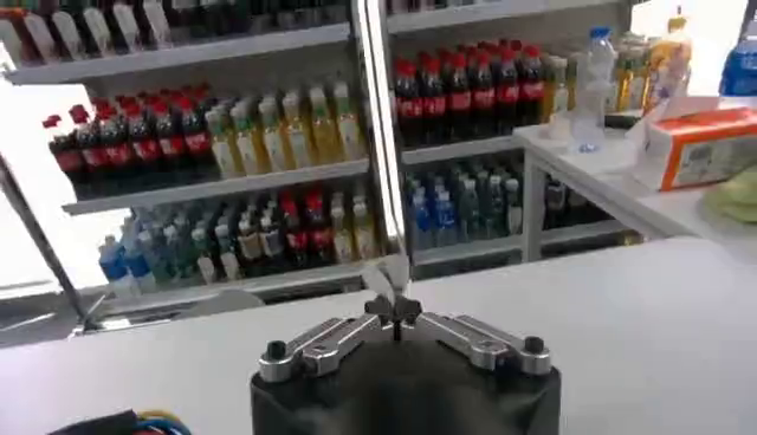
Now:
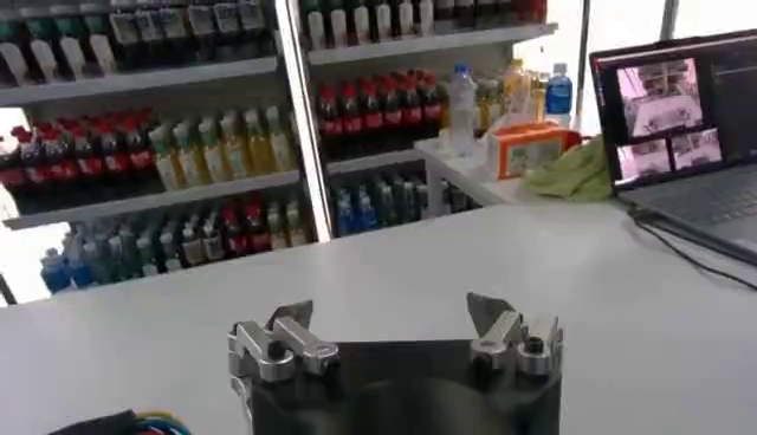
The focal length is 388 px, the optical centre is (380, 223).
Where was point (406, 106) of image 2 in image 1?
[500, 84]
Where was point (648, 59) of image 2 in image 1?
out of view
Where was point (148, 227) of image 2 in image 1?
[203, 217]
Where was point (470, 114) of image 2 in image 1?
[603, 94]
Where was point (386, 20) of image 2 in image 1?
out of view
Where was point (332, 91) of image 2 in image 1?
[412, 65]
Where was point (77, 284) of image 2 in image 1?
[133, 274]
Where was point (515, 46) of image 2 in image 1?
[634, 8]
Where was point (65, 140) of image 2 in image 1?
[121, 120]
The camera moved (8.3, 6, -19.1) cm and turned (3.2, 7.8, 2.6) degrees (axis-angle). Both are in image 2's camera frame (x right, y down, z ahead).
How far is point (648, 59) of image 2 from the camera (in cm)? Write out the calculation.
In image 1: out of view, so can't triangulate
Depth ≈ 65.6 cm
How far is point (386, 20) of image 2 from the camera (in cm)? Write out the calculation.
In image 1: out of view, so can't triangulate
Depth ≈ 124.3 cm
